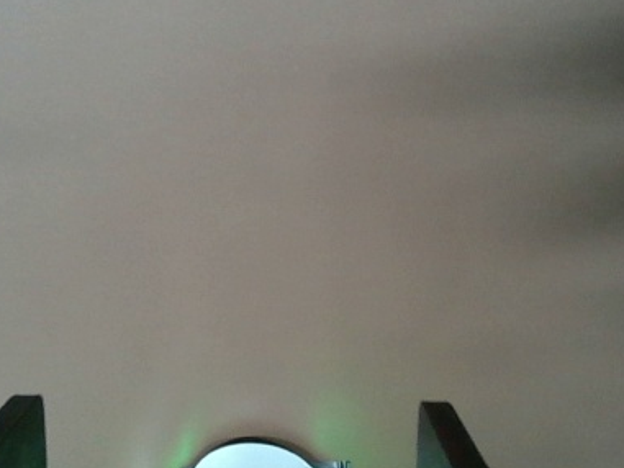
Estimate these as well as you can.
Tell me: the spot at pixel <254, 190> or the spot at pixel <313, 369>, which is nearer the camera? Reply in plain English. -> Looks like the spot at pixel <254, 190>.
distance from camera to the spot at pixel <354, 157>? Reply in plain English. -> It's about 21 in away.
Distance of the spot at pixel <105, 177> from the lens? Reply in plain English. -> It's 21 in away.
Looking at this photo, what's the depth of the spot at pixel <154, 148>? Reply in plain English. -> 21 in.
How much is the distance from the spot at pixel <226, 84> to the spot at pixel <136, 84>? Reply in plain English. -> Around 3 in.
